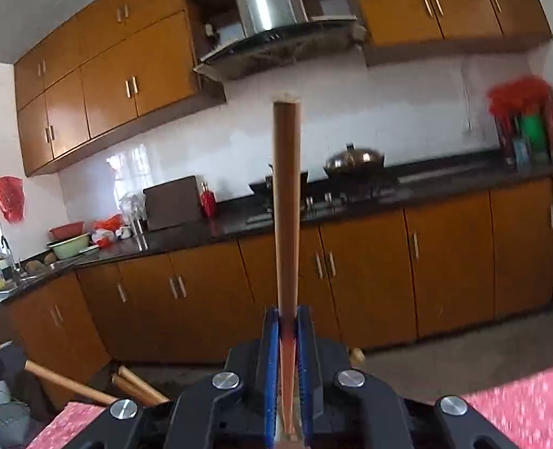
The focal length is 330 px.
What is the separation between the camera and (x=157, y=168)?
212.0 cm

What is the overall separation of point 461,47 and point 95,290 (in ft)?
8.302

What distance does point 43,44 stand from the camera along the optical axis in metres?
1.710

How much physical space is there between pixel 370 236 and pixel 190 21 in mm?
1462

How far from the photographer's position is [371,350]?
4.882ft

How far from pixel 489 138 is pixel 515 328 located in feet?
3.609

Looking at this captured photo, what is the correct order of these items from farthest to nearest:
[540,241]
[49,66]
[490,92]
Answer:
1. [49,66]
2. [490,92]
3. [540,241]

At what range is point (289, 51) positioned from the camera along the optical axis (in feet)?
5.114

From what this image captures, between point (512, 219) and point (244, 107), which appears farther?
point (244, 107)

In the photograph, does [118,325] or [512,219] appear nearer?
[512,219]

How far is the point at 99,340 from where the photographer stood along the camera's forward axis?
1.830 meters

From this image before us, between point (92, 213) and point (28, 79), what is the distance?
1.223m

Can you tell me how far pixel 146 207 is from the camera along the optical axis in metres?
2.110

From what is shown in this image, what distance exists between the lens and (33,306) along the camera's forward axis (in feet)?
4.605

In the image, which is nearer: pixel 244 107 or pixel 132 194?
pixel 244 107

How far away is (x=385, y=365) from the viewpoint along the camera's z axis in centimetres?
138.9

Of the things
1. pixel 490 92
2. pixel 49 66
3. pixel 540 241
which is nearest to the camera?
pixel 540 241

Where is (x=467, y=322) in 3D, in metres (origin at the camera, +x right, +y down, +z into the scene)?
(0.921, 0.475, 1.361)

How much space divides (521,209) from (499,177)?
17.8cm

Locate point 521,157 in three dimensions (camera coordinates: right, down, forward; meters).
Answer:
(1.296, -0.366, 1.378)

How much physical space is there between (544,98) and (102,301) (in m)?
2.819

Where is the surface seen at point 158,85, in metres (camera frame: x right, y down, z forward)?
(-0.642, -0.755, 1.605)

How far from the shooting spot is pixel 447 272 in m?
1.328
